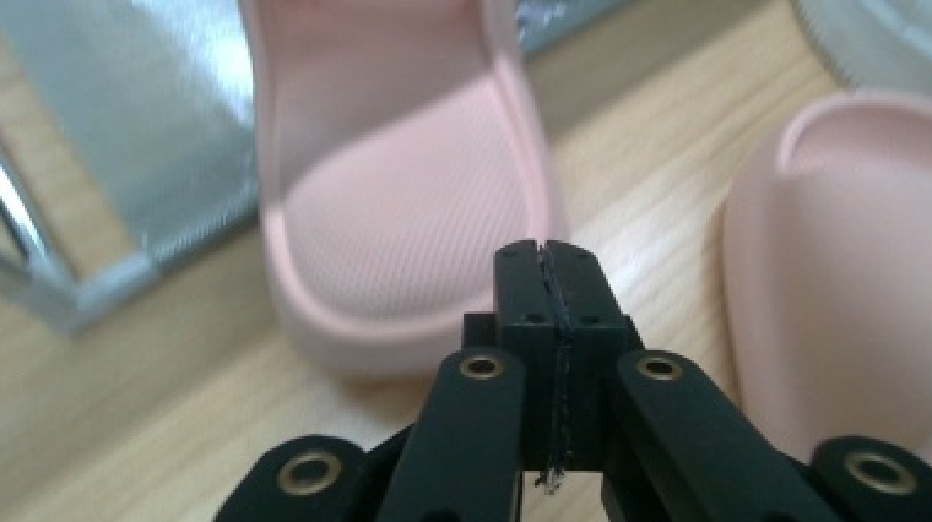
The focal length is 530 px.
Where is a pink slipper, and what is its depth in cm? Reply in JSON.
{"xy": [403, 160], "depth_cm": 16.1}
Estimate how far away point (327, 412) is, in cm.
16.5
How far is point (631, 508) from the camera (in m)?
0.074
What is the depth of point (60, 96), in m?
0.215
